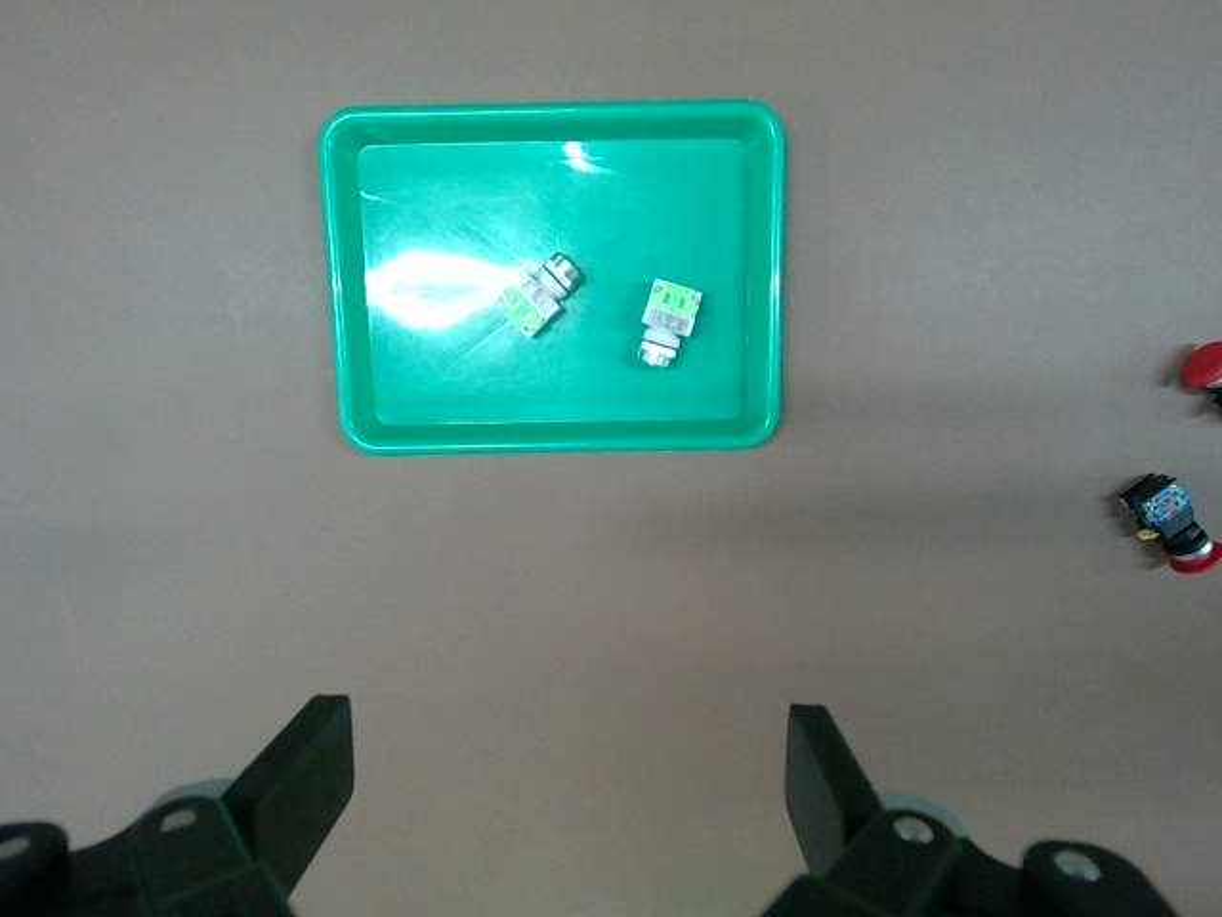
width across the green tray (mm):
337
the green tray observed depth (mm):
587
